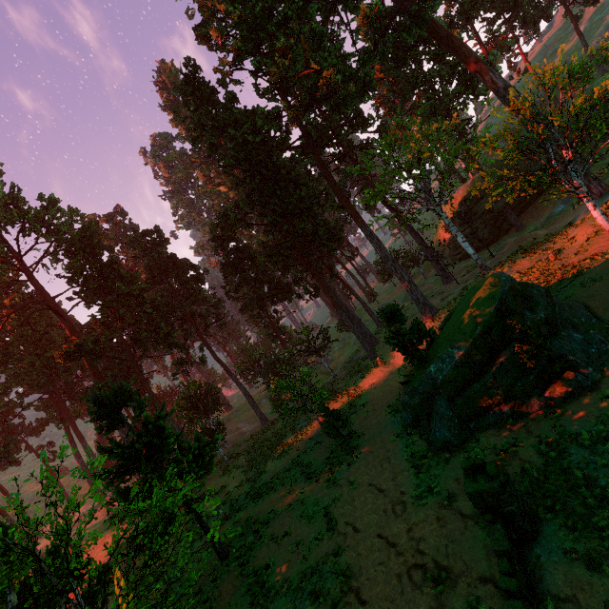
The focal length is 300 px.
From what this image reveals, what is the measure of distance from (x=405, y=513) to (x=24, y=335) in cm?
4931

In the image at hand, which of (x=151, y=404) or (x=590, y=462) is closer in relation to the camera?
(x=590, y=462)

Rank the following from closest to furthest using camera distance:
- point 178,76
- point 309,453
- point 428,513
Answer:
1. point 428,513
2. point 309,453
3. point 178,76

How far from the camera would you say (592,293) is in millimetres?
14570

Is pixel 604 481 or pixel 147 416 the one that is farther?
pixel 147 416

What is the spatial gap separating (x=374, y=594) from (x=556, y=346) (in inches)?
462

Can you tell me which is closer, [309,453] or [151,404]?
[309,453]

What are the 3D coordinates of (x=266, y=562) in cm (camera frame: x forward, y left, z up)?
(1480, 183, -1255)

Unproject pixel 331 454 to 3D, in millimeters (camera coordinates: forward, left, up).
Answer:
(20438, -1820, -10059)

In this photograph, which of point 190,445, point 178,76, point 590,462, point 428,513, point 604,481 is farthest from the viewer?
point 178,76

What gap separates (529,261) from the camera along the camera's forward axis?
81.9 feet

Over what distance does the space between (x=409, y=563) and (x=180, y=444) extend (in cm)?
1367

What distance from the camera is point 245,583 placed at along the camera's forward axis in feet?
47.1

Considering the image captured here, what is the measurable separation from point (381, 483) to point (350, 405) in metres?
9.54

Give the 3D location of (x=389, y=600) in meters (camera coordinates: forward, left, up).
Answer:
(9.97, -2.79, -9.70)

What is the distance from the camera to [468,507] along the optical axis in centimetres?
1162

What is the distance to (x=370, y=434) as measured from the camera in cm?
1966

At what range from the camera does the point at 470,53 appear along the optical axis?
2528cm

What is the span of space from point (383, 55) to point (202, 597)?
3766cm

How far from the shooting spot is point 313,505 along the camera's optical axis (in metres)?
16.5

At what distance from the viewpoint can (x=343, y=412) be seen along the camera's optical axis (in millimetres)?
24438

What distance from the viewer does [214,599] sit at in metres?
14.3

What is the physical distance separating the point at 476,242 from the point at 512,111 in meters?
24.5
